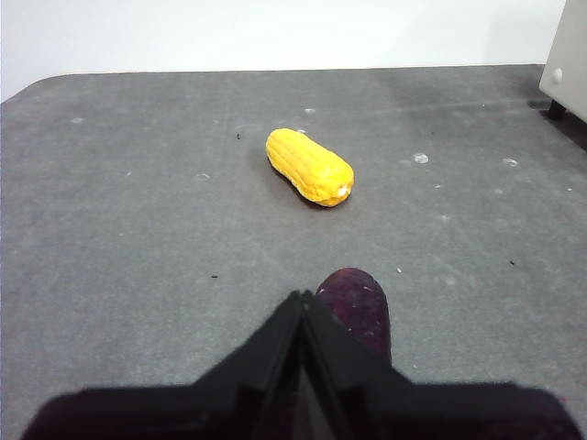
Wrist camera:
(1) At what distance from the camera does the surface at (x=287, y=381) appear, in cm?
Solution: About 9.7 cm
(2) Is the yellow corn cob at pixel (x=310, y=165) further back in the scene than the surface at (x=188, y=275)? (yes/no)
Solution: Yes
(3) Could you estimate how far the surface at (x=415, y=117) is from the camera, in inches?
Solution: About 21.4 in
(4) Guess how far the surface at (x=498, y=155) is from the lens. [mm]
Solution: About 452 mm
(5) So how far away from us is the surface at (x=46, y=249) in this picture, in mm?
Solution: About 327 mm
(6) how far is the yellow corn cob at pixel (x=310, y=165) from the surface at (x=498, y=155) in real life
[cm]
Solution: About 22.6 cm
